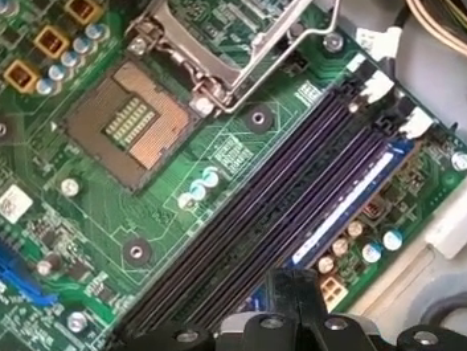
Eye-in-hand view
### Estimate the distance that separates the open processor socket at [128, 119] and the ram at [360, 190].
It's about 3.8 inches.

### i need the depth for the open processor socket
Its depth is about 8.4 inches.

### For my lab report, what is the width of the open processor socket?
About 1.6 inches, judging by the image.

